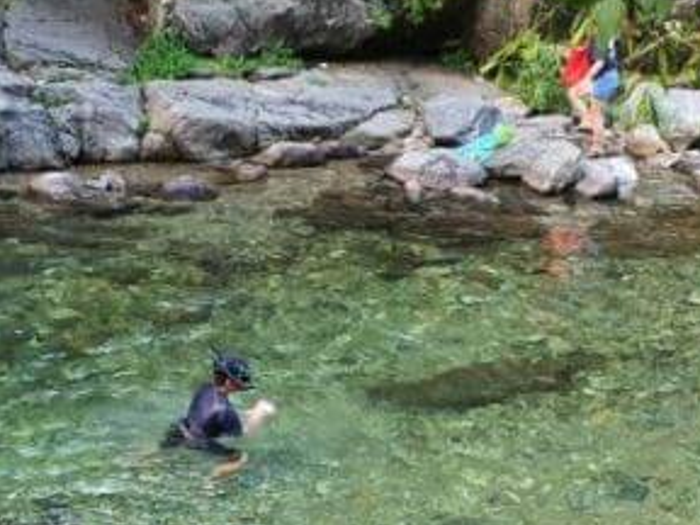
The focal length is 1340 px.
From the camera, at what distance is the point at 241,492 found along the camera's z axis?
6056 mm

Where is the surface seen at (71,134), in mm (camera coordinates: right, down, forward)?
(-2401, -1106, 11514)

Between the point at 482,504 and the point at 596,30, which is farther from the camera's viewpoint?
the point at 482,504

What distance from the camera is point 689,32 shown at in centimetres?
1375

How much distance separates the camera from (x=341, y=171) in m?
11.7

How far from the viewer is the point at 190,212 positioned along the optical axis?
1040 cm

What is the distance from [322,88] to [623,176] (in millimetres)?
3021

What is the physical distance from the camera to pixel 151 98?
1207 cm

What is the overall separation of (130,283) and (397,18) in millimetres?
6085

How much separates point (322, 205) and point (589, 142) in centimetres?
285

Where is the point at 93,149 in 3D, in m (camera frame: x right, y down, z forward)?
(-2.21, -0.98, 11.52)

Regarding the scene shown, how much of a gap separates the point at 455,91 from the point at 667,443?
7254mm

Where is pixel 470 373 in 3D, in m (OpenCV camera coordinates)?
(0.66, 0.62, 7.58)

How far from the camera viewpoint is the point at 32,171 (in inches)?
442

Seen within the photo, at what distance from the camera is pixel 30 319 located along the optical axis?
26.8ft

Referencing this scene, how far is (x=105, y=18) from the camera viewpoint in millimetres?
13823

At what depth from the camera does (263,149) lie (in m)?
12.0

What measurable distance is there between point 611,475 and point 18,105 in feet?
22.3

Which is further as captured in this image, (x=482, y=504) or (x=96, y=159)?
(x=96, y=159)

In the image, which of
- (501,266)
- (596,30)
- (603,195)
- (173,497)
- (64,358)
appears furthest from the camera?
(603,195)

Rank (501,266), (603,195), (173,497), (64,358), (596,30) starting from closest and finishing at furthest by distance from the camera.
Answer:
(596,30), (173,497), (64,358), (501,266), (603,195)

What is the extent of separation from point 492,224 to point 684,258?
1.45 m

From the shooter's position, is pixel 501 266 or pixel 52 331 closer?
pixel 52 331
